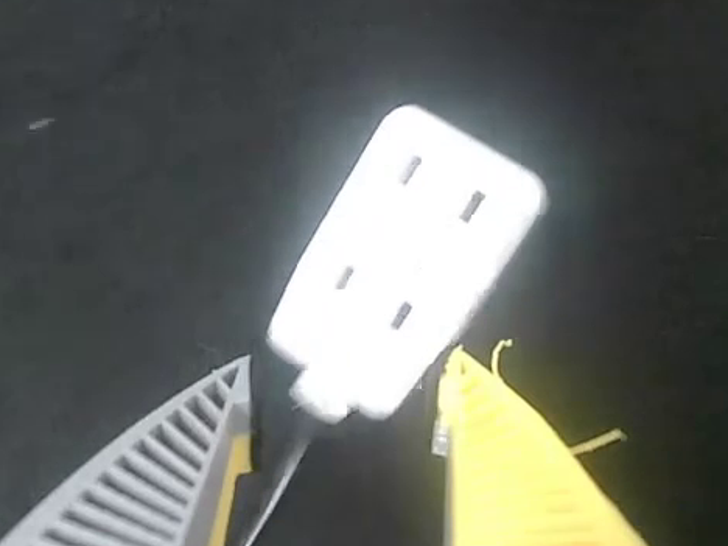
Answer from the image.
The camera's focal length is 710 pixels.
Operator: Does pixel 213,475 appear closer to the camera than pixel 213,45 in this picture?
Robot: Yes.
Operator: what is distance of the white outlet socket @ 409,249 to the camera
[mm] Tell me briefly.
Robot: Looks like 135 millimeters.
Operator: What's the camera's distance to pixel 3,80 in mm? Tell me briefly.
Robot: Maybe 137 millimeters.
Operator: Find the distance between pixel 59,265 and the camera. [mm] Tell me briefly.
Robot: Close to 141 millimeters.
